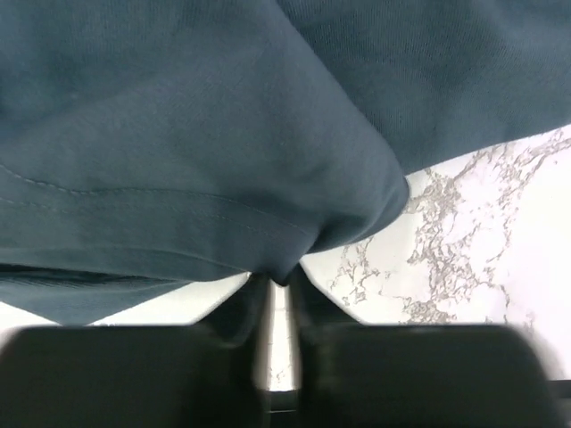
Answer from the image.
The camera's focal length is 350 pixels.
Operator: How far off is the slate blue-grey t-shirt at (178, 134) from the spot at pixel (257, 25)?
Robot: around 0.032 m
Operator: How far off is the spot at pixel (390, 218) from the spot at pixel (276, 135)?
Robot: around 0.077 m
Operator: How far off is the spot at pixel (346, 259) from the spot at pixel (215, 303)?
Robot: around 0.065 m
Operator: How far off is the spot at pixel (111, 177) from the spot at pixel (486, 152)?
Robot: around 0.155 m
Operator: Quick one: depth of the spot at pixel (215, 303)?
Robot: around 0.161 m
